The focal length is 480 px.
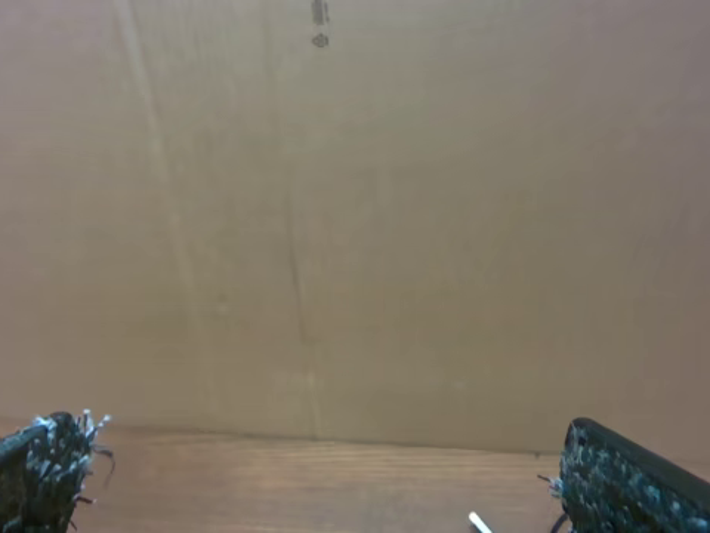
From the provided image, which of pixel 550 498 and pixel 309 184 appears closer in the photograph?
pixel 309 184

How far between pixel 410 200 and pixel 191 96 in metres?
0.248

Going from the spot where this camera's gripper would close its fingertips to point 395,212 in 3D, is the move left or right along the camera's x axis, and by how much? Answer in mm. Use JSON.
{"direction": "right", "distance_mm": 48}

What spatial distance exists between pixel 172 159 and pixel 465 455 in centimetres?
52.5

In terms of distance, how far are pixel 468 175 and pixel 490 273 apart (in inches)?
4.52

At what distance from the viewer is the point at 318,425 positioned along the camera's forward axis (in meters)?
0.674

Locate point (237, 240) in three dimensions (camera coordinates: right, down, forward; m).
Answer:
(-0.137, -0.030, 0.552)

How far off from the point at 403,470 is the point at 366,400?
102mm

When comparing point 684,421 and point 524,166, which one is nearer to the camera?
point 524,166

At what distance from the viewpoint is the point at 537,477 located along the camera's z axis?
2.017 feet

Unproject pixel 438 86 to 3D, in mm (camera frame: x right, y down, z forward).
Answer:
(77, -167, 448)

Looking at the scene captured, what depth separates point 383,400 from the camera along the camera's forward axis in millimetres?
639

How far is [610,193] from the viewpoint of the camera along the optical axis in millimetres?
475

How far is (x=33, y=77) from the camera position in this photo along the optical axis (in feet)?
1.600

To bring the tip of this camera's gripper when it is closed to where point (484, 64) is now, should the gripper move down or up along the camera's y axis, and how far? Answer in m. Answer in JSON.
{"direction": "up", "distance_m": 0.216}

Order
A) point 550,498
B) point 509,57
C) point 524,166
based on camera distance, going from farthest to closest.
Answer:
1. point 550,498
2. point 524,166
3. point 509,57

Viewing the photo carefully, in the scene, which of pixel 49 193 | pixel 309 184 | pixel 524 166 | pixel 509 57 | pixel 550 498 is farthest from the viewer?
pixel 550 498

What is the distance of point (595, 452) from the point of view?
0.086m

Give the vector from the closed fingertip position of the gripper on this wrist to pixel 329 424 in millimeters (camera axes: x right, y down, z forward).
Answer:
(-32, 186, 577)

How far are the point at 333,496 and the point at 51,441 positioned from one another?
59.2 cm

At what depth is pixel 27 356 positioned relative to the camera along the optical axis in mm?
684

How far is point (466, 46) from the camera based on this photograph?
42.9cm

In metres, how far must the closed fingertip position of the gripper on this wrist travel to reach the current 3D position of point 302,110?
0.426

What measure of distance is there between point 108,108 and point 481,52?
38.0cm

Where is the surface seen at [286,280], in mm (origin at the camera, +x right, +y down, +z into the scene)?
(-83, 17, 570)

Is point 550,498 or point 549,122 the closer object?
point 549,122

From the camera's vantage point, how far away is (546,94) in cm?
44.0
